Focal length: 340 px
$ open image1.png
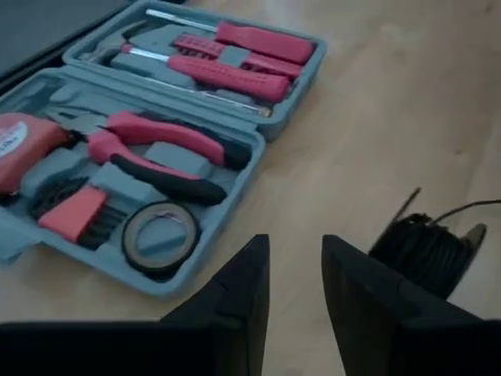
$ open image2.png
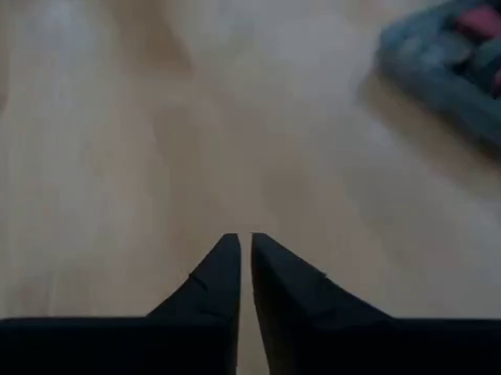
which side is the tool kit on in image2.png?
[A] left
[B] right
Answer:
[B]
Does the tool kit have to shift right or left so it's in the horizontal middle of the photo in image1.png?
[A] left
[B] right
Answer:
[B]
